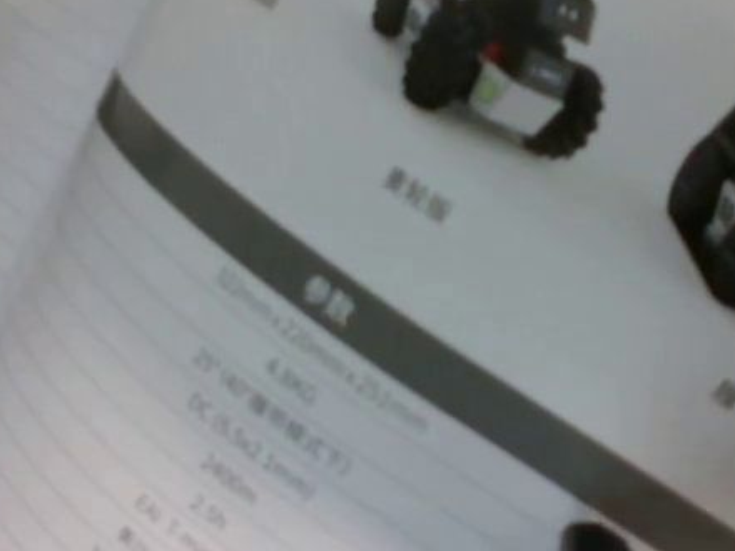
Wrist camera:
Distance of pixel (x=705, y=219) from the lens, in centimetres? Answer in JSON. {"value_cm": 13.3}
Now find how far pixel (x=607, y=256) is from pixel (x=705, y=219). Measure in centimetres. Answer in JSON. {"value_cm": 1.4}
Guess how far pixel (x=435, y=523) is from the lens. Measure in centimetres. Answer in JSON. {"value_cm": 13.9}
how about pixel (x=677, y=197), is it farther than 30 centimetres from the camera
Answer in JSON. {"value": false}
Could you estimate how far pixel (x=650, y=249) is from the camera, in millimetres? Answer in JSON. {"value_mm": 133}
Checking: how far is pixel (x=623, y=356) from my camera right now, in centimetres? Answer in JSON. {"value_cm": 13.3}
